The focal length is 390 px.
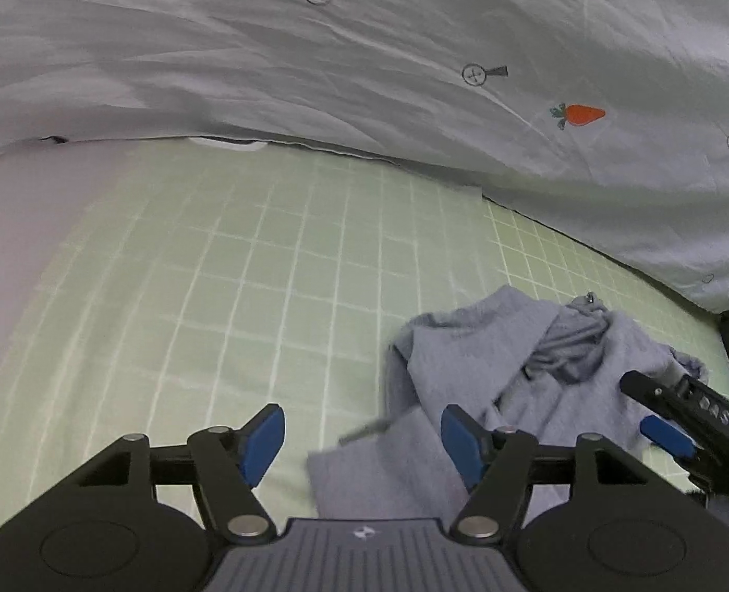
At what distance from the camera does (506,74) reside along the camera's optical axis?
359 mm

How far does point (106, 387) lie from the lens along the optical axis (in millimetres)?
216

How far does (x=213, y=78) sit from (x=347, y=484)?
14.63 inches

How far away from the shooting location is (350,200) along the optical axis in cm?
39.8

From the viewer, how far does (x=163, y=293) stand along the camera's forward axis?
0.879ft

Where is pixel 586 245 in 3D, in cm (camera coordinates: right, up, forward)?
(34.3, 8.0, 53.3)

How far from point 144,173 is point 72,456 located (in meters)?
0.271

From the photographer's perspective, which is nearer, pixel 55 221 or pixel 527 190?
pixel 55 221

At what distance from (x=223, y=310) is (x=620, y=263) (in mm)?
604

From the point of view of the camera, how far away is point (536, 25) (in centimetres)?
30.1

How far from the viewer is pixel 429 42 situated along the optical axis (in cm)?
33.0

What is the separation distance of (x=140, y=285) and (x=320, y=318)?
0.472 feet

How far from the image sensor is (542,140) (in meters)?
0.409

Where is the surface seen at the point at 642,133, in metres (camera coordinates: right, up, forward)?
(0.354, 0.211, 0.375)

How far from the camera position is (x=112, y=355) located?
0.229m

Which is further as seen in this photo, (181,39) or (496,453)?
(181,39)

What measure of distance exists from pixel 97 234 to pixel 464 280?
1.132ft

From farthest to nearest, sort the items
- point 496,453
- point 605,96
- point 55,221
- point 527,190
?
point 527,190
point 605,96
point 55,221
point 496,453

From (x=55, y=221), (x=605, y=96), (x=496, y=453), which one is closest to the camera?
(x=496, y=453)

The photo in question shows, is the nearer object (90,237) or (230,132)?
(90,237)

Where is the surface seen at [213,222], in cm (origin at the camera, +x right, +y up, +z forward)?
(-13.3, 6.6, 32.4)

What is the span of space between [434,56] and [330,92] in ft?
0.381

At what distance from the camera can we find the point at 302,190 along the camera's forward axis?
0.384 metres
